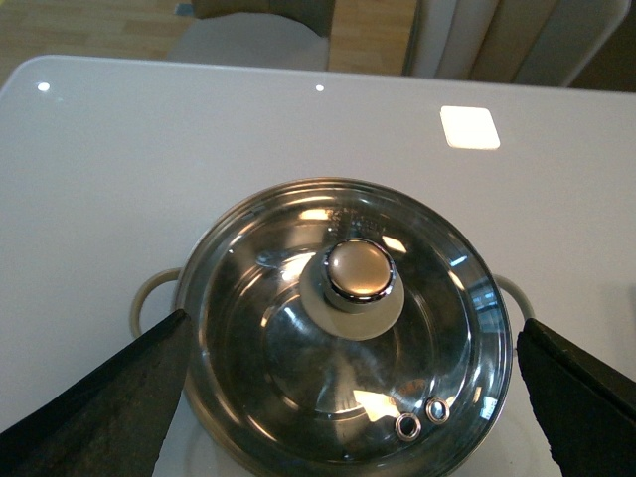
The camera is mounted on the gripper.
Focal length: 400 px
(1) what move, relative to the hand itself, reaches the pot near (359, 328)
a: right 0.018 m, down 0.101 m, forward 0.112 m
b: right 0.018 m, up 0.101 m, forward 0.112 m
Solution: a
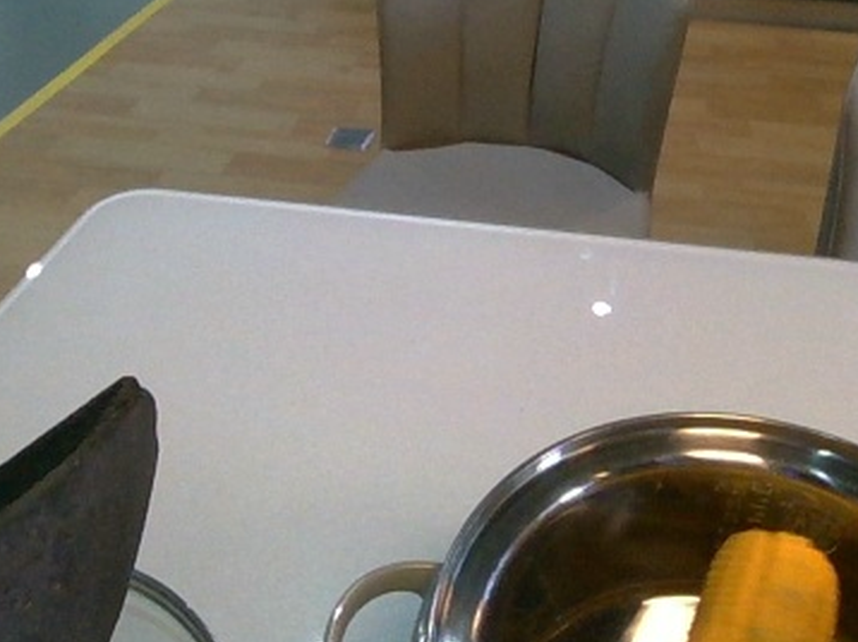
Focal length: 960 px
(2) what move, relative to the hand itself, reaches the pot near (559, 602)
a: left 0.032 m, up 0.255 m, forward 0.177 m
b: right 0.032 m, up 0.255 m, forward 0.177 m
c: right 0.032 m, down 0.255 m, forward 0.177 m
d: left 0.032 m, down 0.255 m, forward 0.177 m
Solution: c
